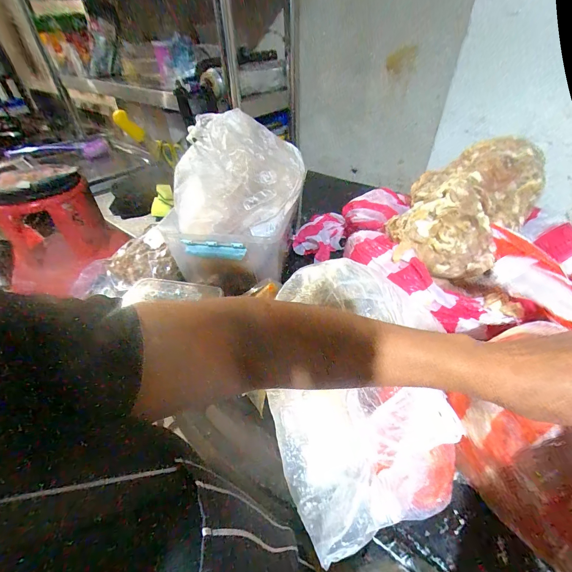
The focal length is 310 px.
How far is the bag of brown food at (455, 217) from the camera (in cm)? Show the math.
Edges: (526, 139), (433, 276)
Physical span ≈ 24.8 cm
Span in the image = √((526 − 433)² + (276 − 139)²) = 166 px
Depth = focal length × physical span ÷ span in the image = 310 × 24.8 ÷ 166 = 46.3 cm
